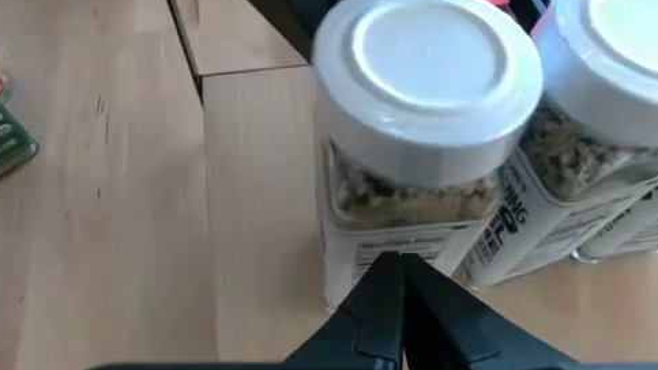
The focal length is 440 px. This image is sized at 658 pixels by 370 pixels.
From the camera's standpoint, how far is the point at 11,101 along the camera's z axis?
0.273m

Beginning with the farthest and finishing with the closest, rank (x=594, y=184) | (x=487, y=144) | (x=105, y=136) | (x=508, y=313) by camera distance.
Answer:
(x=105, y=136) > (x=508, y=313) > (x=594, y=184) > (x=487, y=144)

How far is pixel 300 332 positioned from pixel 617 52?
0.129m

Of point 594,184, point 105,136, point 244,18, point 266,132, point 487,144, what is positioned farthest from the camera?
point 244,18

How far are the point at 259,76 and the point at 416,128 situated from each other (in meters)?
0.163

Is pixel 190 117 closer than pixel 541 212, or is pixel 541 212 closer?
pixel 541 212

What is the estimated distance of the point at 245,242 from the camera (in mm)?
178

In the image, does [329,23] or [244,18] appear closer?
[329,23]

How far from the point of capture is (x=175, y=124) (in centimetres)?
26.7

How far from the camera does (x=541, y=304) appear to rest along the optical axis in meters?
0.158

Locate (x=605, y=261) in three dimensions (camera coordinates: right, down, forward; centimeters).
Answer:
(10.8, 3.0, 16.5)

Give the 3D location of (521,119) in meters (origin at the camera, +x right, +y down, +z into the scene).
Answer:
(0.035, -0.012, 0.079)

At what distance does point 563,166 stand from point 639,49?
0.028m

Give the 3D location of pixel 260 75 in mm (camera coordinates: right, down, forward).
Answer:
(-34, -55, 226)

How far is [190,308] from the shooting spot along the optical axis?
0.210 meters

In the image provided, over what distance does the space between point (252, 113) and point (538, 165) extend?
0.142 meters

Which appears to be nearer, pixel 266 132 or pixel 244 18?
pixel 266 132

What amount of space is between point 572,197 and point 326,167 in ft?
0.196

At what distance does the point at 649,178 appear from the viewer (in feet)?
0.352

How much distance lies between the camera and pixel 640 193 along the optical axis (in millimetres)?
115

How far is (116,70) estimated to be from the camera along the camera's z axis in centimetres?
28.8

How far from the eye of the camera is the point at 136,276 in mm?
218

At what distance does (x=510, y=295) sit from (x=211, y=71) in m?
0.222
